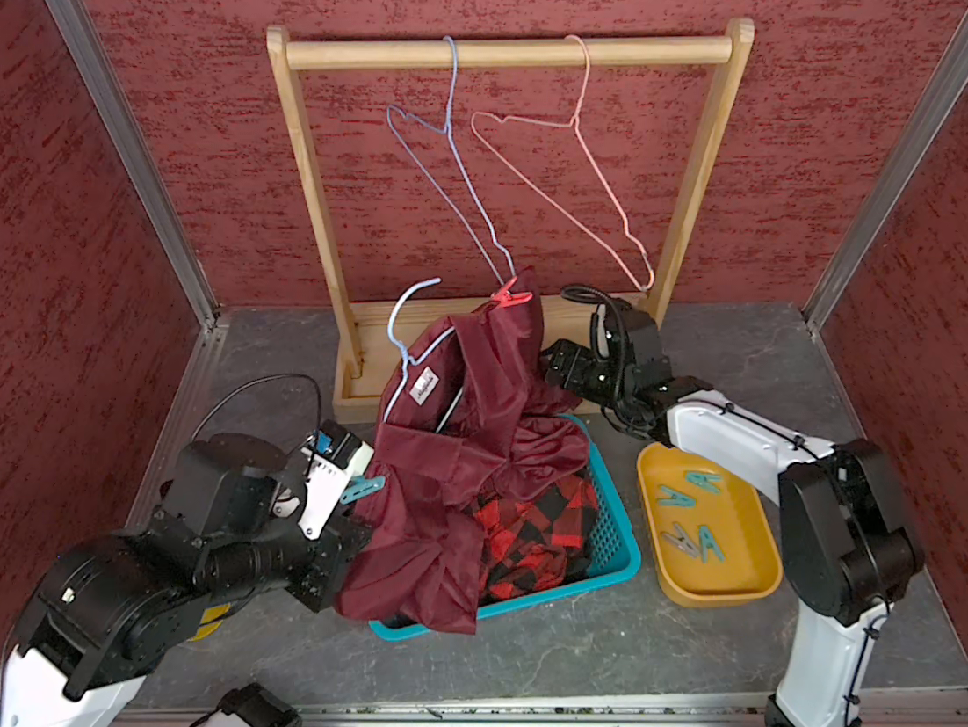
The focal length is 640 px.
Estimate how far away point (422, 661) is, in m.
0.83
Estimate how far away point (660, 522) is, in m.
0.96
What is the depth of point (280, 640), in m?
0.85
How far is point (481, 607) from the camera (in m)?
0.77
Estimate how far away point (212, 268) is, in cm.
119.0
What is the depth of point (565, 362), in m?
0.88
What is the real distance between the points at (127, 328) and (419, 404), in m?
0.64
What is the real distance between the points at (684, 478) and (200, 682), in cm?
73.6
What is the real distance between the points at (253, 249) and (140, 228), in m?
0.18
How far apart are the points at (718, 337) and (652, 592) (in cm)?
52.8
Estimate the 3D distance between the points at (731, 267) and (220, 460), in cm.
101.8
